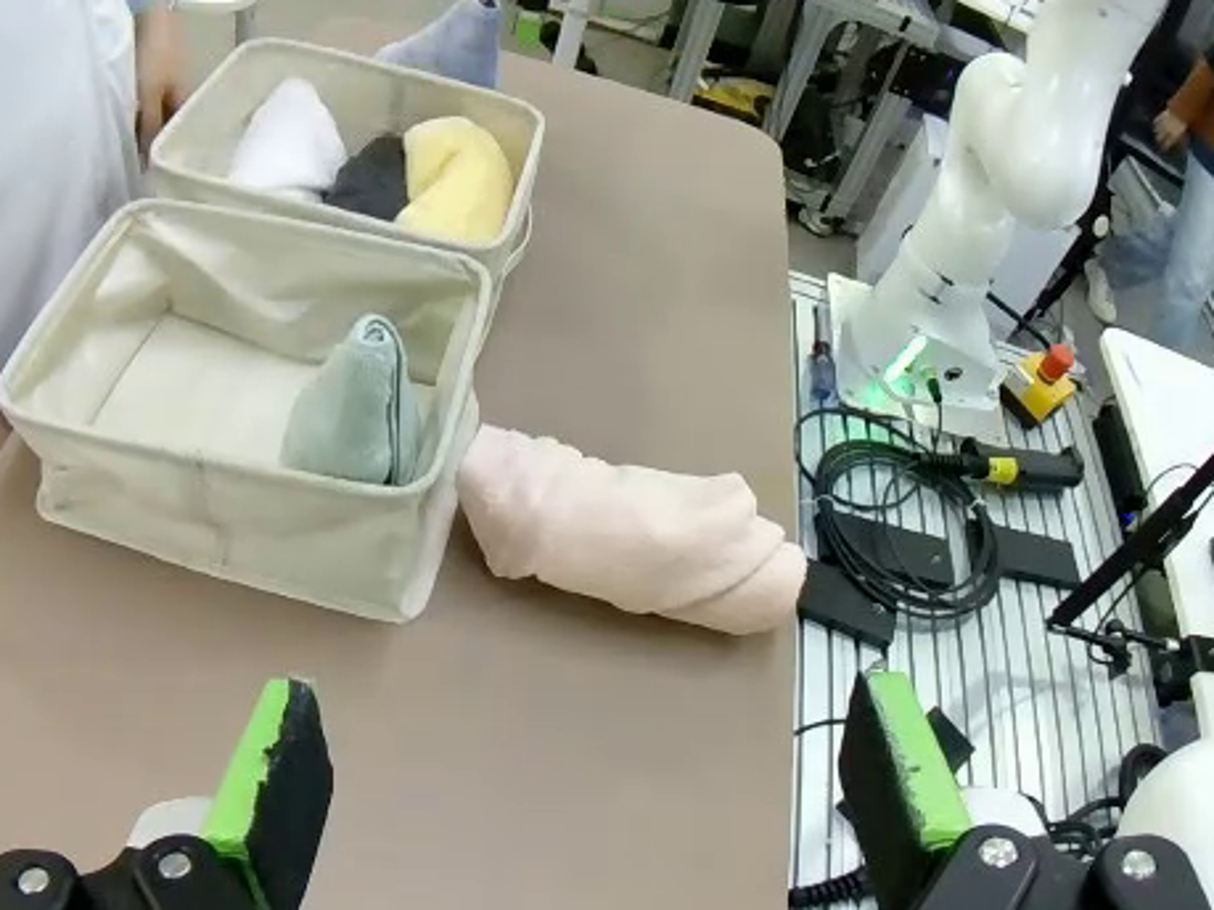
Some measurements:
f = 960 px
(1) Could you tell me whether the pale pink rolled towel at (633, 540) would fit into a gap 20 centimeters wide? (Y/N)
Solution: Y
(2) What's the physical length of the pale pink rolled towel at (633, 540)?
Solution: 23.5 centimeters
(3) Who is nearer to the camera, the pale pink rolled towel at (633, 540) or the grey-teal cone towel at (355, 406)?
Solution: the grey-teal cone towel
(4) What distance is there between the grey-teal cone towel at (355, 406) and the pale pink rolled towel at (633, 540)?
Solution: 20.1 centimeters
